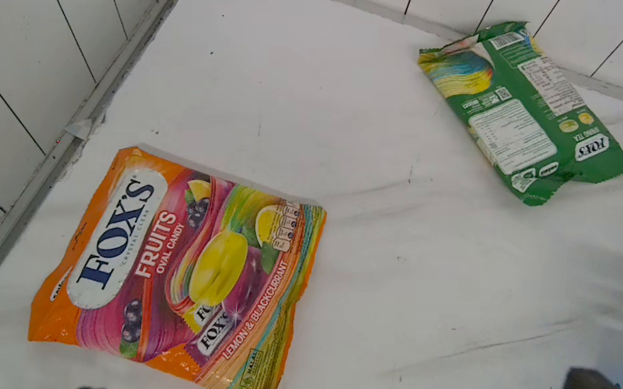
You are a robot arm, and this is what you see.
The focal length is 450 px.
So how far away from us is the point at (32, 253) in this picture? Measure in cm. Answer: 32.3 cm
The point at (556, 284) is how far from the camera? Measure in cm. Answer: 35.8 cm
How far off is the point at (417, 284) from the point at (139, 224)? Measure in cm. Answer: 20.6 cm
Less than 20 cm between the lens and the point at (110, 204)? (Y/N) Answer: N
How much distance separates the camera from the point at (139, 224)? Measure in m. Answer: 0.318 m
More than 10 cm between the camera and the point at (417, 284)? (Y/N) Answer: Y
